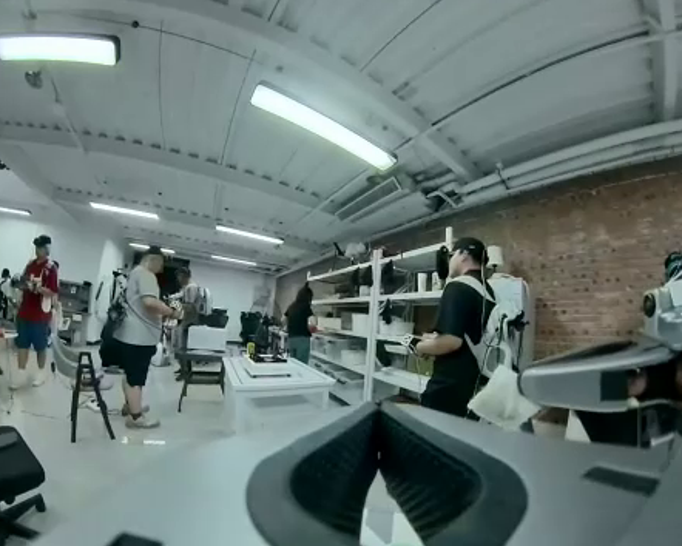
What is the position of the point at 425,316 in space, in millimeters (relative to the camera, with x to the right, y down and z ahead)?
(984, 517, 2570)

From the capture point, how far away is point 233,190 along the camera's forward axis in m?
3.310

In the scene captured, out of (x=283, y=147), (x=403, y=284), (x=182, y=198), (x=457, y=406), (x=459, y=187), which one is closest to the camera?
(x=457, y=406)

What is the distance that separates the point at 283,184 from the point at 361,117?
1.577 meters

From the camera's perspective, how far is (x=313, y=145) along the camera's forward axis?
229.8cm

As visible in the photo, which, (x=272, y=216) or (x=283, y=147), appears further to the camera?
(x=272, y=216)

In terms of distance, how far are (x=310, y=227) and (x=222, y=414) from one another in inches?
133.42

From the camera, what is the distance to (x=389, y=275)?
229.7 centimetres

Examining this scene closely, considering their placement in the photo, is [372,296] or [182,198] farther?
[182,198]

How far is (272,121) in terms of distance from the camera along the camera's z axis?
1.980m

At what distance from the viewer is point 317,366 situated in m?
3.393

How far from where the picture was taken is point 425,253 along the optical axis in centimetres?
204.4

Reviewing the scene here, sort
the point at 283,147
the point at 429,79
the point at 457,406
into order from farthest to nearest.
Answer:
1. the point at 283,147
2. the point at 429,79
3. the point at 457,406

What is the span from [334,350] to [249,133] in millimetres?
2772

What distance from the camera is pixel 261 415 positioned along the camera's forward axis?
1.164 meters

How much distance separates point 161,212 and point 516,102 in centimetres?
537.7

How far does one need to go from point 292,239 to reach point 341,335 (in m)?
2.551

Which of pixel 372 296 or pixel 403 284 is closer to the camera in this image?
pixel 372 296

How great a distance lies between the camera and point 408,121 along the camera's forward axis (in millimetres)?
1603

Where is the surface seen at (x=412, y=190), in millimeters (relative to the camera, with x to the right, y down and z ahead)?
(781, -933, 2441)

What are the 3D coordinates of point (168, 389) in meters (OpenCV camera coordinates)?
(-2.338, 1.493, 2.566)

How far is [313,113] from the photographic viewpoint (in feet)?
4.731

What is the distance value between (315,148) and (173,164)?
5.668ft
